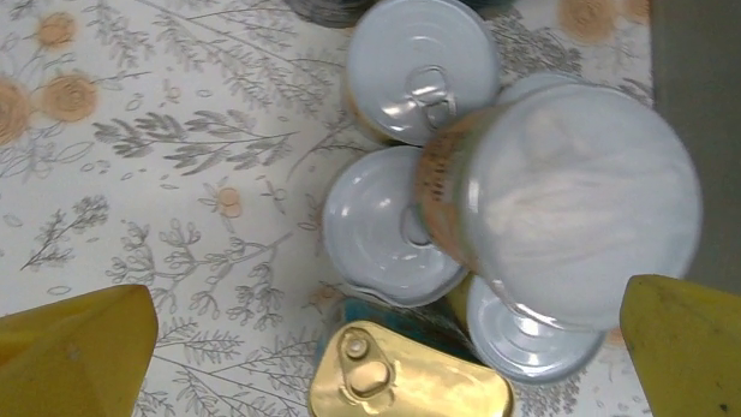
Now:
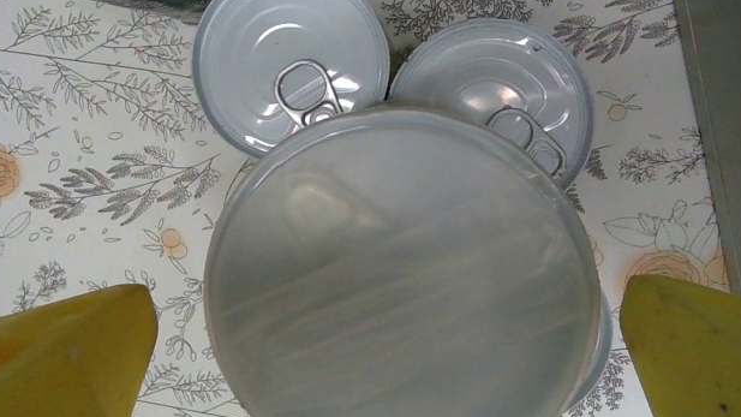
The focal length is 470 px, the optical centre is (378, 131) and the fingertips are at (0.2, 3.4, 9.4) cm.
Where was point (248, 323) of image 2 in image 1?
[506, 195]
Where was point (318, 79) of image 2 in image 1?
[442, 84]
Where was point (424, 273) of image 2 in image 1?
[612, 185]
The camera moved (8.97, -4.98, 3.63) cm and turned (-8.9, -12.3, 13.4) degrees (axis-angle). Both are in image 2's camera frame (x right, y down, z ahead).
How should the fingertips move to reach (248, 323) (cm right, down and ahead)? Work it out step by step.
Same point in image 1: (506, 195)
Lens distortion: small
Without the rotation = (506, 195) rotated by (8.9, 12.3, -13.4) degrees = (625, 78)
Shift in x = 625 - 248 = 377 px
Pixels from centre = 625 - 378 = 247 px
Depth = (focal length * move right - pixels from centre * move ahead) / shift = (470 * 8.97 - 247 * 3.63) / 377 = (4215.9 - 896.61) / 377 = 3319.29 / 377 = 8.8 cm
Right of the camera = (x - centre x) * depth / focal length = (248 - 378) * 8.8 / 470 = -2.4 cm
Down from the camera = (y - centre y) * depth / focal length = (323 - 131) * 8.8 / 470 = 3.6 cm
From the fingertips = (right, down, depth) - fingertips = (-2.4, 3.6, 8.8) - (0.2, 3.4, 9.4) = (-2.6, 0.2, -0.6) cm
Is that point where the fingertips would close? maybe
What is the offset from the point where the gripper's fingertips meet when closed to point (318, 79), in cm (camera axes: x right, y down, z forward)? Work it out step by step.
Same point in image 1: (442, 84)
Lens distortion: small
Without the rotation = (442, 84) rotated by (8.9, 12.3, -13.4) degrees = (530, -23)
Shift in x = 530 - 318 = 212 px
Pixels from centre = 530 - 378 = 152 px
Depth = (focal length * move right - pixels from centre * move ahead) / shift = (470 * 8.97 - 152 * 3.63) / 212 = (4215.9 - 551.76) / 212 = 3664.14 / 212 = 17.3 cm
Right of the camera = (x - centre x) * depth / focal length = (318 - 378) * 17.3 / 470 = -2.2 cm
Down from the camera = (y - centre y) * depth / focal length = (79 - 131) * 17.3 / 470 = -1.9 cm
From the fingertips = (right, down, depth) - fingertips = (-2.2, -1.9, 17.3) - (0.2, 3.4, 9.4) = (-2.4, -5.3, 7.9) cm
Is that point where the fingertips would close? no
